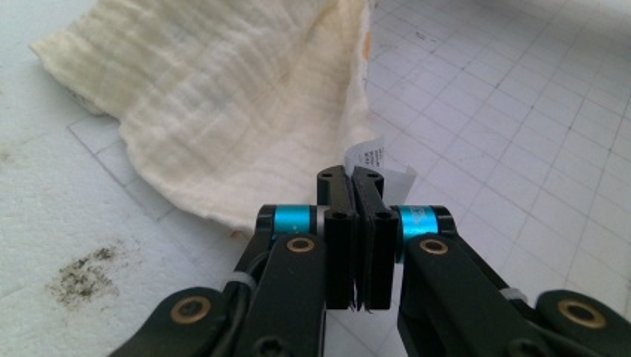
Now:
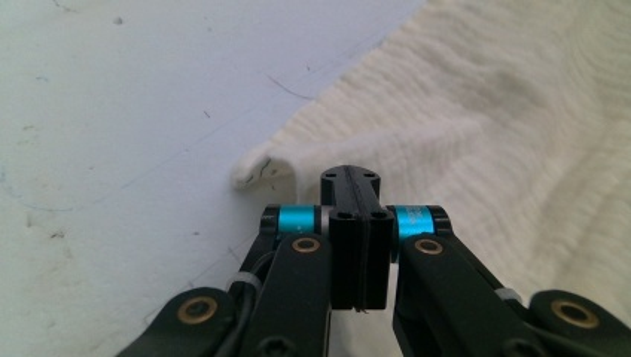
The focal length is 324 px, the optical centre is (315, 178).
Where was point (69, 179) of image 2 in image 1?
out of view
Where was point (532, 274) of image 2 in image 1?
[375, 99]
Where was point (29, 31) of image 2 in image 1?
out of view
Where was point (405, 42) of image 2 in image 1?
out of view
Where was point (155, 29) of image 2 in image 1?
out of view
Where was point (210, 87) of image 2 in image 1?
out of view
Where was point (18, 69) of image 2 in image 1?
out of view
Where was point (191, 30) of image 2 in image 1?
out of view
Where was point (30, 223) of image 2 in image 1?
out of view
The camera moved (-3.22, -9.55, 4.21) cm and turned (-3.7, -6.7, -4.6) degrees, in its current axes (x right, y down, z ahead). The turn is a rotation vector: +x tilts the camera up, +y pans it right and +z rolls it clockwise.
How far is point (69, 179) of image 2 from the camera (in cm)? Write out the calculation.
In image 1: out of view, so can't triangulate
Estimated depth ≈ 14.9 cm
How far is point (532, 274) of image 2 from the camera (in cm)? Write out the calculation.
In image 1: (375, 99)
Lens distortion: small
With the camera's turn undone = (375, 99) rotated by (3.7, 6.7, 4.6) degrees = (424, 81)
Disparity in y = 81 − 274 = -193 px
Pixels from centre = 81 − 178 = -97 px
Depth = (focal length × move down − pixels from centre × move ahead) ÷ disparity = (324 × (-9.55) − (-97) × 4.21) ÷ (-193) = (-3094.2 − (-408.37)) ÷ (-193) = -2685.83 ÷ (-193) = 13.9 cm
